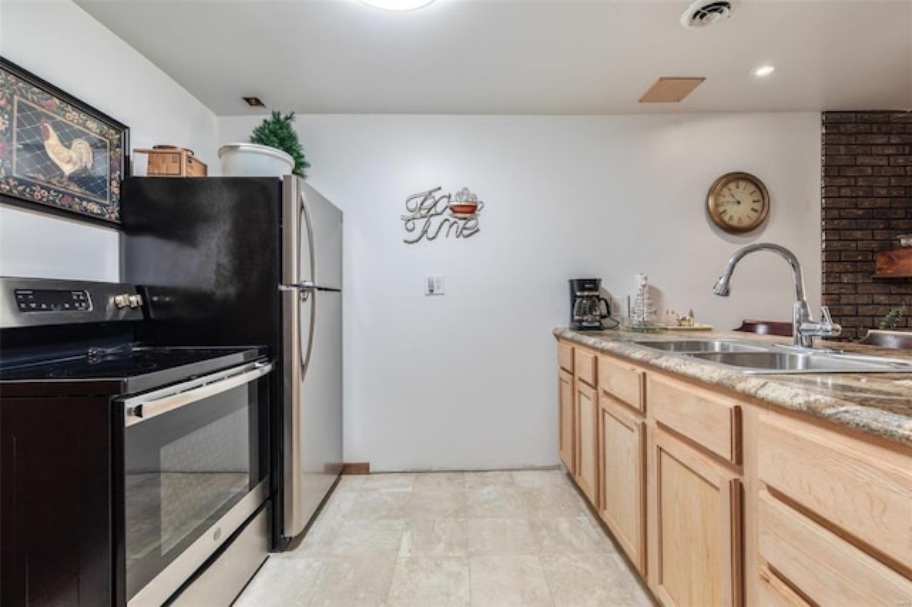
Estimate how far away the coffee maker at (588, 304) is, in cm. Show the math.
Edges: (590, 278), (590, 330)
Actual size: about 30.9 cm
Size in the image = 330 - 278 = 52 px
Focal length: about 430 px
Depth = focal length * actual size / size in the image = 430 * 30.9 / 52 = 255.5 cm
